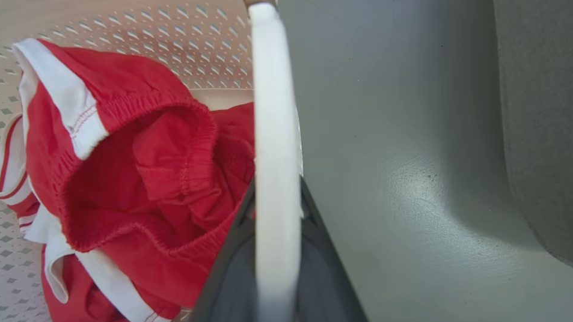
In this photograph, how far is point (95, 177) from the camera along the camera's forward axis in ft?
0.469

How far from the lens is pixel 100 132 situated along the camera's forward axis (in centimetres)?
12.4

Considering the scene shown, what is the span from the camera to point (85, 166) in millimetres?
136

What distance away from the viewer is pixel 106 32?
16.2cm

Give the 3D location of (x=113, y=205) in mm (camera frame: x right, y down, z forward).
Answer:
(-94, 24, 153)

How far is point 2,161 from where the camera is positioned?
19.6 centimetres

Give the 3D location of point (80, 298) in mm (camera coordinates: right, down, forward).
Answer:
(-126, 84, 169)

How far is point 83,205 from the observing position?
0.144 m

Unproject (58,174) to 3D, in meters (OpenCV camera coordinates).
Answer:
(-0.105, 0.006, 0.127)

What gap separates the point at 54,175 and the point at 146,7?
95 millimetres

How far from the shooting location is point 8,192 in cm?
19.3

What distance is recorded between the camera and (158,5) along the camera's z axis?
0.143 metres

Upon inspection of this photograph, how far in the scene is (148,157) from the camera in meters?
0.140
